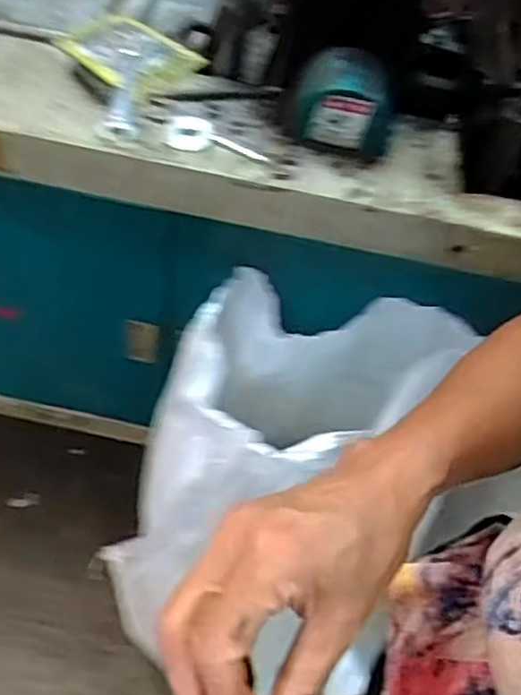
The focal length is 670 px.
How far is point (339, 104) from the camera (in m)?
0.695
